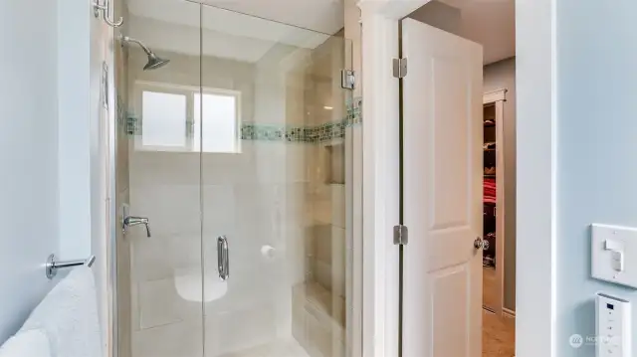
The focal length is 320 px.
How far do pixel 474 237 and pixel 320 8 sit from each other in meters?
1.65

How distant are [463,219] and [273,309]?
1535 mm

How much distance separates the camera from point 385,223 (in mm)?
1565

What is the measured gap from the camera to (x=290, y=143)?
8.24 feet

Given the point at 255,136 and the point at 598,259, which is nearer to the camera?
the point at 598,259

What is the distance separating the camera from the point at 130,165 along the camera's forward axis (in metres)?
2.03

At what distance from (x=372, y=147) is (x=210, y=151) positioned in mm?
1270

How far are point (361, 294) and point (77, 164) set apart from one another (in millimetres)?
1358

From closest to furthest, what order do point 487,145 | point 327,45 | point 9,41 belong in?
point 9,41, point 327,45, point 487,145

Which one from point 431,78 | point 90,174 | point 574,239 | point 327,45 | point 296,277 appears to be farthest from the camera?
point 296,277

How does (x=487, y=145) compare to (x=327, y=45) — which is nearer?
(x=327, y=45)

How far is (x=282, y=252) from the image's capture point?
2492 mm

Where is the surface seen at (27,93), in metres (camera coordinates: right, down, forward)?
(-0.62, -0.18, 0.68)

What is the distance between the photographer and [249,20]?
7.01 ft

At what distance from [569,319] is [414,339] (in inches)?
37.1

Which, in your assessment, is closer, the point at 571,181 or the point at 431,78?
the point at 571,181

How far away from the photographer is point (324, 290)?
2.23 meters

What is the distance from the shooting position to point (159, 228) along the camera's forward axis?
2164mm

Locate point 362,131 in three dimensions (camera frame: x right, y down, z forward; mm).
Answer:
(229, -242, 1668)

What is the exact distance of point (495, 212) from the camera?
317cm

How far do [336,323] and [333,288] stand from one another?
0.21 meters

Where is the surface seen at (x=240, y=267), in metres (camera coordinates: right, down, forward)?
(-0.57, 0.66, 2.37)

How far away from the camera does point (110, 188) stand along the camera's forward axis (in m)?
1.44
